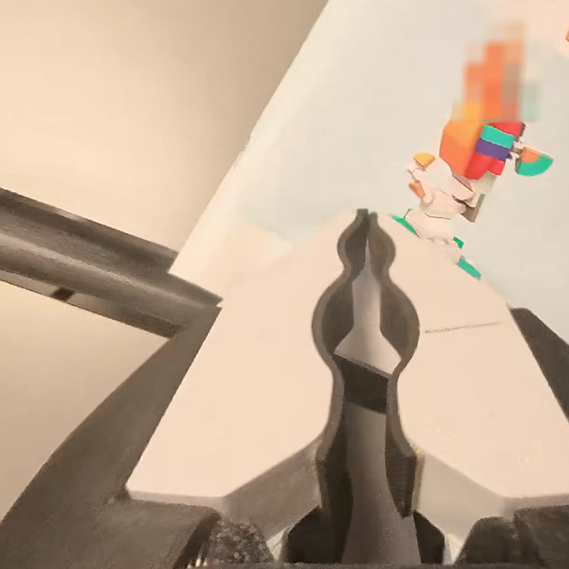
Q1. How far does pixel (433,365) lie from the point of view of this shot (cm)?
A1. Roughly 8.1 cm

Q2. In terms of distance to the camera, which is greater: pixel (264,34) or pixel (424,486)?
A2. Pixel (264,34)

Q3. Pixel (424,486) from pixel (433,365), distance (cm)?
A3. Roughly 2.0 cm

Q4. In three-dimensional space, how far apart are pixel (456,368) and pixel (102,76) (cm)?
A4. Roughly 13.4 cm

